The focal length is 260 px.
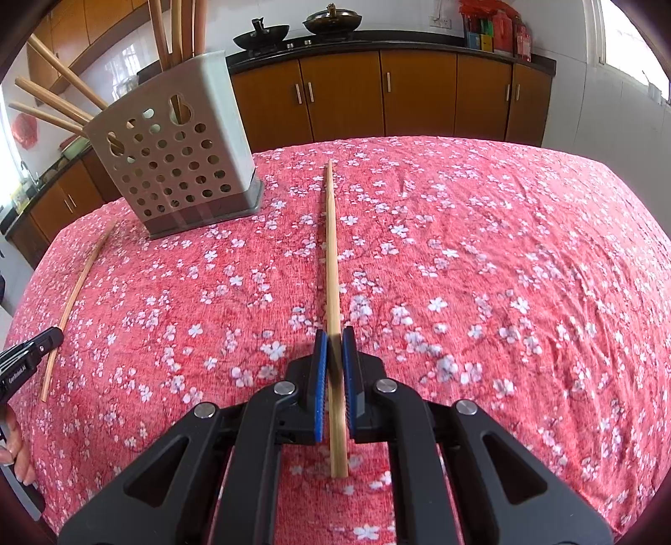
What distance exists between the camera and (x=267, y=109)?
1095 mm

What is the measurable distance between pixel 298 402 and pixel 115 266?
0.271 meters

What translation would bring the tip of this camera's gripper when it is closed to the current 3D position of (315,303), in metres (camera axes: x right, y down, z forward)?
(-0.013, -0.018, 0.023)

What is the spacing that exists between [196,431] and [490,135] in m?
1.796

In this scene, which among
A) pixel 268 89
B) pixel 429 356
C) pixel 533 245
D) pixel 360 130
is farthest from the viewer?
pixel 360 130

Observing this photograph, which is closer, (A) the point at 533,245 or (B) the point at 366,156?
(A) the point at 533,245

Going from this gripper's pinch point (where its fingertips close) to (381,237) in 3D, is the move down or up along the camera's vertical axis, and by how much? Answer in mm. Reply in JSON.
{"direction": "up", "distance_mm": 62}

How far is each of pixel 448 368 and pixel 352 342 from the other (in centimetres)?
5.3

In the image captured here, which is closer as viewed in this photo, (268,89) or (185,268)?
(185,268)

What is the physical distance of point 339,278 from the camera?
0.163 meters

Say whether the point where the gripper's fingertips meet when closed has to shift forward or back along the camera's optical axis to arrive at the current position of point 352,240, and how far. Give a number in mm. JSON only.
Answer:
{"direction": "forward", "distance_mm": 55}

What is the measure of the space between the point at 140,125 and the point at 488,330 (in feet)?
0.920

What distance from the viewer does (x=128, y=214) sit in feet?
0.928

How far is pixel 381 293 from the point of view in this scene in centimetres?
15.2

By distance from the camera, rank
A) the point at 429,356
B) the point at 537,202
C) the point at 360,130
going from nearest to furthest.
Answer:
the point at 429,356 → the point at 537,202 → the point at 360,130

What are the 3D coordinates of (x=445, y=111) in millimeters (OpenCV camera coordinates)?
(613, -898, 1148)

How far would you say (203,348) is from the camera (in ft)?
0.457

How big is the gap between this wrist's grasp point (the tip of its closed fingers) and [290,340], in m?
0.027

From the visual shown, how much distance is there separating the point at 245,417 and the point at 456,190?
237mm

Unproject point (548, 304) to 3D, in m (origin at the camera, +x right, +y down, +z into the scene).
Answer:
(0.140, 0.021, 0.127)

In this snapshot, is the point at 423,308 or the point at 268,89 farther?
the point at 268,89

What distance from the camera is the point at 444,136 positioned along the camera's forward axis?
1271 mm

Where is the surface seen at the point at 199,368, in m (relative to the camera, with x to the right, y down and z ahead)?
(-0.080, 0.057, 0.131)

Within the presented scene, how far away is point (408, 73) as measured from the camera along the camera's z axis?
98.7cm

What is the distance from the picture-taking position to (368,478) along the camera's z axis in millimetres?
87

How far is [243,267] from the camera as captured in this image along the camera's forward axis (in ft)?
0.590

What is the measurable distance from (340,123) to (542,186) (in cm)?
122.1
